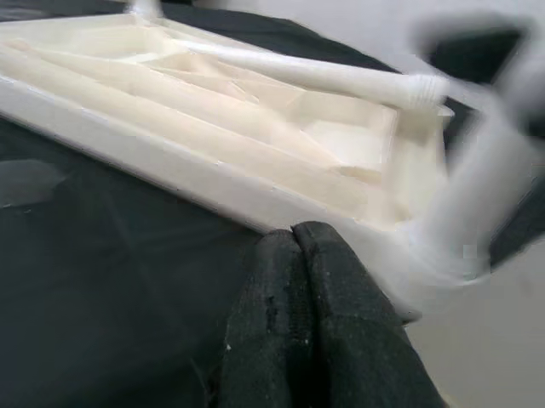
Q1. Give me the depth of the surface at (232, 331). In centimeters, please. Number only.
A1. 6.2

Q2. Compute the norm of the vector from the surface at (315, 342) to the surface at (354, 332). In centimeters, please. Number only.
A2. 0.7

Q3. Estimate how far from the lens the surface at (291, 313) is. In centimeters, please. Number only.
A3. 6.1

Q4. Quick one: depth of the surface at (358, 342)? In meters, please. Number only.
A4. 0.057

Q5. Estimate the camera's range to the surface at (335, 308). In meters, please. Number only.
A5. 0.062

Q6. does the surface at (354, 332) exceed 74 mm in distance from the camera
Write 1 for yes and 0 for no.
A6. 0

